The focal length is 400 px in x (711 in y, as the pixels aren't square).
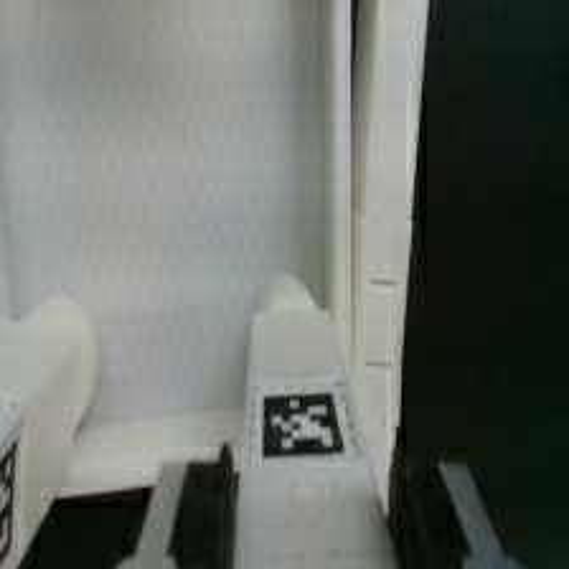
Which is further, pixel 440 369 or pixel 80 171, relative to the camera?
pixel 440 369

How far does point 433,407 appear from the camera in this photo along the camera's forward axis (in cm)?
20.8

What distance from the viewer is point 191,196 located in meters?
0.182

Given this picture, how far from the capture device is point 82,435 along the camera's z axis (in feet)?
0.588

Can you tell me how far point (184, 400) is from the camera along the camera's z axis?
193mm

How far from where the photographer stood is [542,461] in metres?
0.219

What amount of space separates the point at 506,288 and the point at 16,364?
21.4 centimetres

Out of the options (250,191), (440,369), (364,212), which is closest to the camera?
(364,212)

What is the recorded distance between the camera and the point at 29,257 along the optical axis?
177 mm

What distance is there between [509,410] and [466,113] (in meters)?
0.092

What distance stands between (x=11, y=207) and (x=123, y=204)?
47 mm

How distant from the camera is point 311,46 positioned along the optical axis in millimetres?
181

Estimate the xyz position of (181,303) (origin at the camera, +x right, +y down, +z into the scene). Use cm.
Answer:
(-5.0, 0.6, 18.7)

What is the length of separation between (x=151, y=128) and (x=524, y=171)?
0.179 meters

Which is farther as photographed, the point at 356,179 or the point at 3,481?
the point at 356,179

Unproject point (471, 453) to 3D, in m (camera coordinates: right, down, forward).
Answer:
(0.097, 0.052, 0.213)

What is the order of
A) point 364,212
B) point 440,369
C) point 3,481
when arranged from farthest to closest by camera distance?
point 440,369
point 364,212
point 3,481

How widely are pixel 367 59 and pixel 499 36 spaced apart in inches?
3.04

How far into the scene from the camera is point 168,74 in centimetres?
17.5

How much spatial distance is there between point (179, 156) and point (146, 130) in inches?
0.59

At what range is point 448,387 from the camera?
0.208m

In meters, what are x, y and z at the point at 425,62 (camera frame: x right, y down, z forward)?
(0.064, -0.057, 0.189)

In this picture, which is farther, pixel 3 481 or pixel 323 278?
pixel 323 278
